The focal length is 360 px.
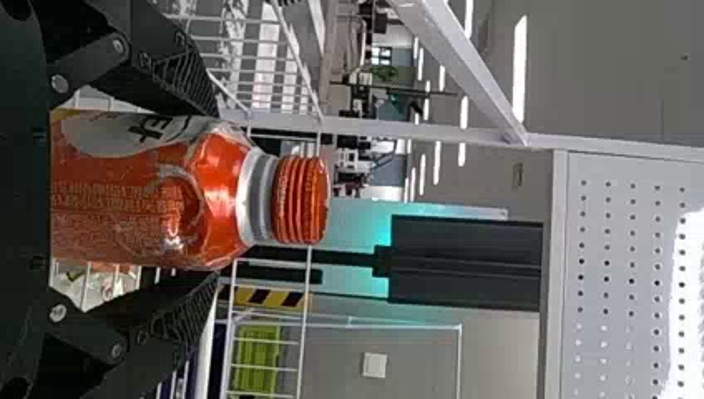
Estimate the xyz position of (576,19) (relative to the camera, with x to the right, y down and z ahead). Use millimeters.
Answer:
(1903, -1514, 3013)

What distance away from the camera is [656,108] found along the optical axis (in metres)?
2.087

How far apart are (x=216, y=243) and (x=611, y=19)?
11.061ft

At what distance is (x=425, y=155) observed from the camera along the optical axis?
792.5 centimetres

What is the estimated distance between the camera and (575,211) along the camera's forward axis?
1.192ft

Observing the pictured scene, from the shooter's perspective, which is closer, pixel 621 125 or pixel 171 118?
pixel 171 118

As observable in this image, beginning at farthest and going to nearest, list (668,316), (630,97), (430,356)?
(630,97)
(430,356)
(668,316)

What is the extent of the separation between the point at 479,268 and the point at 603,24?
8.256 feet

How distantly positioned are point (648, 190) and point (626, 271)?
86mm

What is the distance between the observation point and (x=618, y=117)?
2398 millimetres

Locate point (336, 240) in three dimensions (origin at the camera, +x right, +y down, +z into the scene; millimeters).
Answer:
(-89, 236, 2023)

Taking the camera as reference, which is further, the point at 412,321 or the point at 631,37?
the point at 631,37

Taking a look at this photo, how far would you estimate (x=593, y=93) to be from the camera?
2.689 metres

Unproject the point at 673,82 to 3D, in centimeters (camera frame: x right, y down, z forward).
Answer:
(179.7, -64.8, 199.5)

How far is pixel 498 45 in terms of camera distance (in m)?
4.761

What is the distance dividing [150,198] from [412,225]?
1.247 m

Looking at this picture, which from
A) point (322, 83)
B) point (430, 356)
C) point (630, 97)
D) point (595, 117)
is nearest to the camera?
point (430, 356)

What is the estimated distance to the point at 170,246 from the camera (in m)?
0.130

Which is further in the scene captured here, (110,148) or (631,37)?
(631,37)

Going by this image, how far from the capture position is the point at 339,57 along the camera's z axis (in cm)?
727.1

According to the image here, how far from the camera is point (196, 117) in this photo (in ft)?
0.472

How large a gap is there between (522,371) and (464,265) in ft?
3.517

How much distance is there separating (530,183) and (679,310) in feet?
11.624
